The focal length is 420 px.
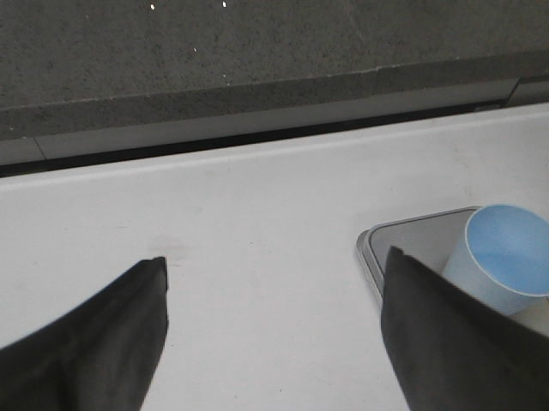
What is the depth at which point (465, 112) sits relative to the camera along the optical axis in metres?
0.575

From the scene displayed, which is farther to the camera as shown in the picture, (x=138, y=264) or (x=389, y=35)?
(x=389, y=35)

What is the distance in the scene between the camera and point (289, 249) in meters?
0.429

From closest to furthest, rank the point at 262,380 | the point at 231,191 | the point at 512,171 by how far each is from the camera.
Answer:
1. the point at 262,380
2. the point at 231,191
3. the point at 512,171

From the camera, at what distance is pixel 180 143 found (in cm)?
49.5

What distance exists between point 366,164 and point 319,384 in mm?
253

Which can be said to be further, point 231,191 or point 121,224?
point 231,191

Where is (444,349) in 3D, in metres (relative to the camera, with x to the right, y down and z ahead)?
(0.034, 0.033, 0.085)

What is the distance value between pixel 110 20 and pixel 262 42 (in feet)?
0.584

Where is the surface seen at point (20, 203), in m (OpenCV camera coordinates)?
(-0.268, 0.018, 0.446)

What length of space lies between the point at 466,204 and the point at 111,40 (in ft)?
1.422

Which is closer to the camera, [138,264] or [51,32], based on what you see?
[138,264]

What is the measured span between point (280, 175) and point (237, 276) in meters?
0.134

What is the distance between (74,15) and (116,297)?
503 mm

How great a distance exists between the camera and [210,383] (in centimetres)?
35.2

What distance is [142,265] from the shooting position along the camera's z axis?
10.6cm

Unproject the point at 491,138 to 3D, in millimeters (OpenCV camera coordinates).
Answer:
(275, -61, 540)

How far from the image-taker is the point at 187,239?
43.0 centimetres

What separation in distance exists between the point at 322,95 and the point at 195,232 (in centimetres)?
20.3

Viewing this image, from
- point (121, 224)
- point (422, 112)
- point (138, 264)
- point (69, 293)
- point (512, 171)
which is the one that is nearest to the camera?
point (138, 264)

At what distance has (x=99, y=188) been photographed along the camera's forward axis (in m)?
0.463

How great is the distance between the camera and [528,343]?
2.76 inches

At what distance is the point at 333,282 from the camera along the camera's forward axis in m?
0.409
